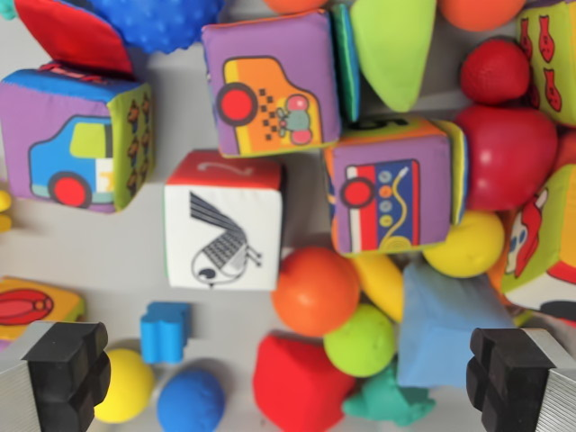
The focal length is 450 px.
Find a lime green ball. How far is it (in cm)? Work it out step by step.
Pixel: (360, 340)
Opposite edges: (336, 367), (389, 320)
Apparent size = sqrt((389 - 336)**2 + (367 - 320)**2) = 71 px
True size ~ 6.0 cm
Distance = focal length * true size / apparent size = 450 * 6.0 / 71 = 38.0 cm
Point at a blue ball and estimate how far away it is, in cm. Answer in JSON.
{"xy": [190, 400], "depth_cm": 40.4}
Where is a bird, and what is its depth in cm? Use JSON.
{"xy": [223, 225], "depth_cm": 30.8}
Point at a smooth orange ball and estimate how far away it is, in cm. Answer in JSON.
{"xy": [315, 291], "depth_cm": 34.4}
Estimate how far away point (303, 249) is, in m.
0.365
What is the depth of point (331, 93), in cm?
27.4
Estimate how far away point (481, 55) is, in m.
0.311
